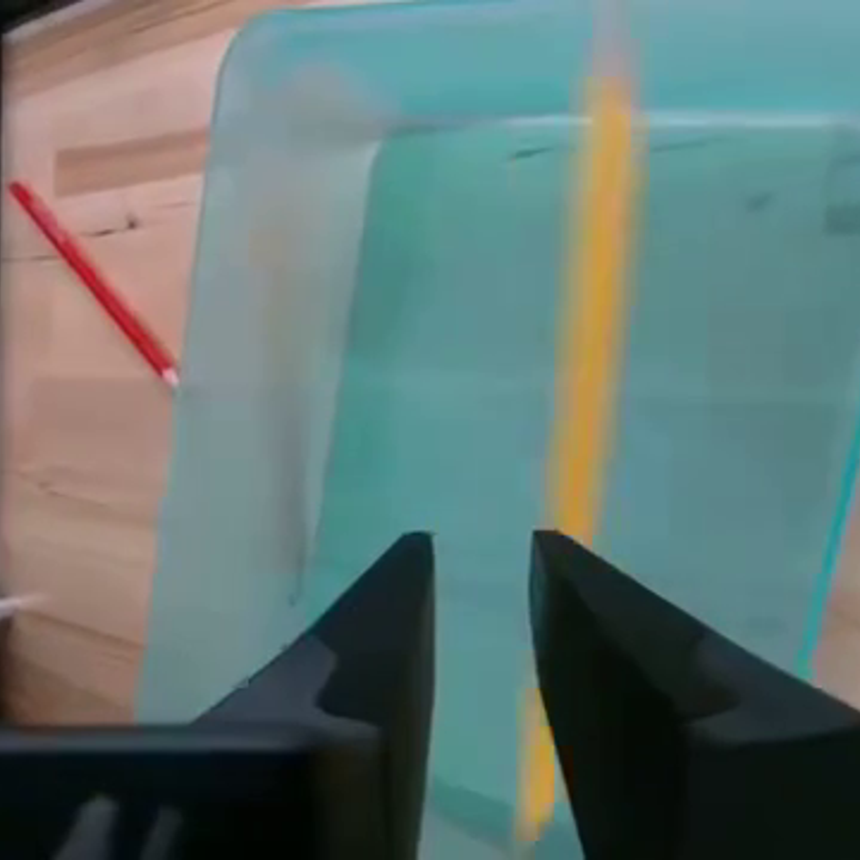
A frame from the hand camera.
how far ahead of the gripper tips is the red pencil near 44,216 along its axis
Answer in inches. 12.4 in or so.
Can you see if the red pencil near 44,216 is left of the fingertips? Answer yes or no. yes
